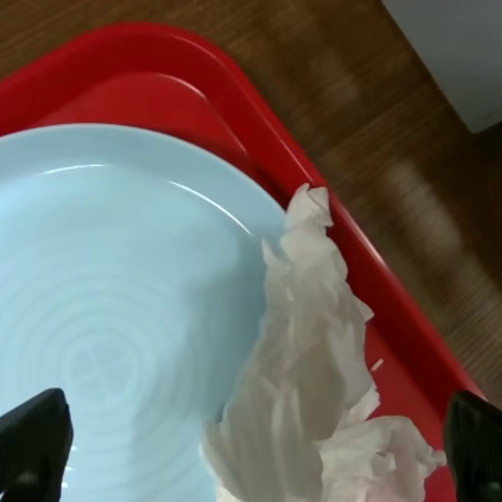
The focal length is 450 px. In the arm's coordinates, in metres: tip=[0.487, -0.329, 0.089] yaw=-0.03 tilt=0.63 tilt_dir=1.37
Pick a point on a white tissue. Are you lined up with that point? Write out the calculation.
White tissue: at (293, 448)
Where the gripper would land if lowered vertically: (239, 383)
Gap right in the picture: about 0.015 m
Gap up in the picture: about -0.017 m
Picture right, in the arm's axes = (cos(yaw), sin(yaw)) = (cos(-0.03), sin(-0.03)) = (1.000, -0.030)
Picture up, in the arm's axes = (-sin(yaw), cos(yaw)) = (0.030, 1.000)
Move = gap right * picture right + gap up * picture up = 0.015 * (1.000, -0.030) + (-0.017) * (0.030, 1.000) = (0.014, -0.017) m
Goal = tip + move = (0.487, -0.329) + (0.014, -0.017) = (0.501, -0.346) m
Length of the move = sqrt(0.014^2 + (-0.017)^2) = 0.022 m
Lined up (within 0.02 m)? 0.022 >= 0.02, so no
